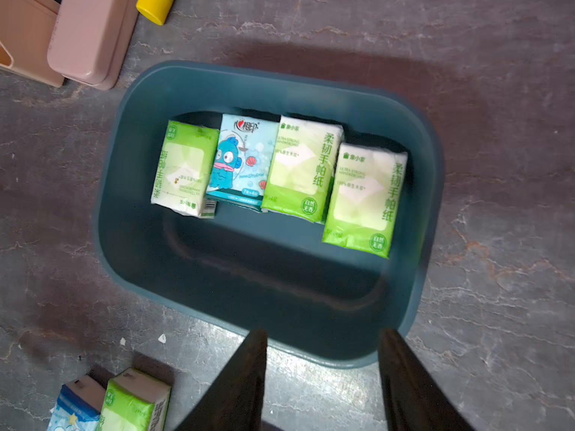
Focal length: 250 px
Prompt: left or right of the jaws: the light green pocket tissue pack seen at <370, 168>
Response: right

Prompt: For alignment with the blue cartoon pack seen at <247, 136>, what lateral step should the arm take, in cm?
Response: 6.2 left

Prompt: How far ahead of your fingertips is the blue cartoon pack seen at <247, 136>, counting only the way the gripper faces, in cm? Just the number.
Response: 15.0

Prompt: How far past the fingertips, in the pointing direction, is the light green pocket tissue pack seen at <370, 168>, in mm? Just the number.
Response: 119

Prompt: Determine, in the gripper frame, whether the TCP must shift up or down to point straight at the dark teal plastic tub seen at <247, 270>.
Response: down

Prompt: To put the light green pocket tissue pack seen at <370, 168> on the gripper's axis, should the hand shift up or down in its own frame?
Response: up

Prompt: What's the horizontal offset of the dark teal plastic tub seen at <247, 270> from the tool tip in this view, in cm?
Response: 6.8 left

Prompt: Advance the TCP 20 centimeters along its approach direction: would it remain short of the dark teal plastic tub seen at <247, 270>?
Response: no

